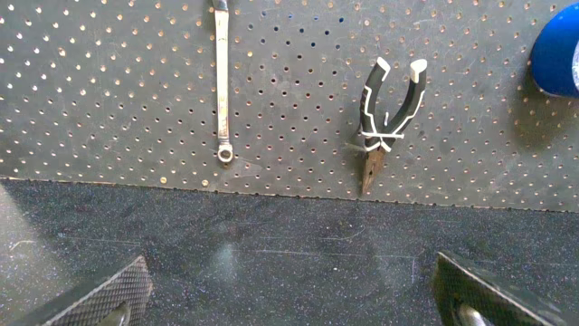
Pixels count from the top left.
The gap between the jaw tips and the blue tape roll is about 35.7 cm.
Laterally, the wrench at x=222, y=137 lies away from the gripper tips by 8.7 cm to the left.
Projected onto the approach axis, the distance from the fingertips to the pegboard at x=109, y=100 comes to 24.0 cm.
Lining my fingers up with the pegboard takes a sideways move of 21.0 cm to the left.
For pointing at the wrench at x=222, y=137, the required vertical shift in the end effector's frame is down.
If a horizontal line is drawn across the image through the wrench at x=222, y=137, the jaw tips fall below it.
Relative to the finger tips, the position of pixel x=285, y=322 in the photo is lower.
